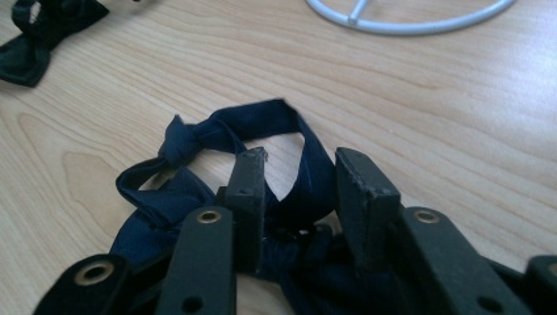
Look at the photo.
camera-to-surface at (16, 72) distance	0.19 m
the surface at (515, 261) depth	0.09 m
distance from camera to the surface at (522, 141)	0.11 m
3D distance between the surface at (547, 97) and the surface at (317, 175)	0.11 m
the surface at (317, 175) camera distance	0.10 m
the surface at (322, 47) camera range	0.16 m
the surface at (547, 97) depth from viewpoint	0.12 m
